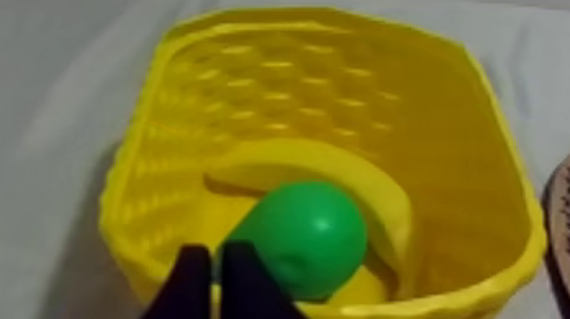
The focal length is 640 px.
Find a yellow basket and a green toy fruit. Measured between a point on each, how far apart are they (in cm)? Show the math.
Yellow basket: at (336, 77), depth ≈ 40.3 cm
Green toy fruit: at (302, 226), depth ≈ 30.3 cm
Gap across the image ≈ 8.8 cm
Depth gap = 40.3 - 30.3 = 10.0 cm
Straight-line distance = √(gap across the image² + depth gap²) = √(8.8² + 10.0²) = 13.3 cm
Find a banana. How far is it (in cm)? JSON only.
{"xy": [267, 162], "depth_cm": 39.3}
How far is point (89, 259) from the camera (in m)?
0.375
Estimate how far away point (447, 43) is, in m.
0.346
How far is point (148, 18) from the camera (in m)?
0.622
